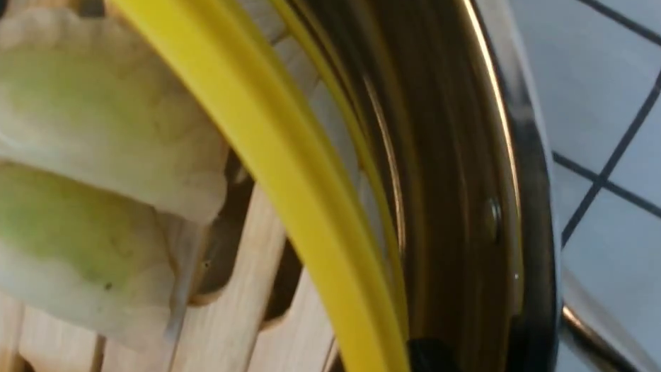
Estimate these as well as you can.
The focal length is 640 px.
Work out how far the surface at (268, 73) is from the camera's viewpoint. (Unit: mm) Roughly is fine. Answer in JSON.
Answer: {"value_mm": 68}
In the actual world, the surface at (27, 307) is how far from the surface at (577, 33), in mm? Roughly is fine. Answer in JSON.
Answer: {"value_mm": 151}
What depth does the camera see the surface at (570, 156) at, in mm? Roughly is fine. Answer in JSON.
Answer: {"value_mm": 176}
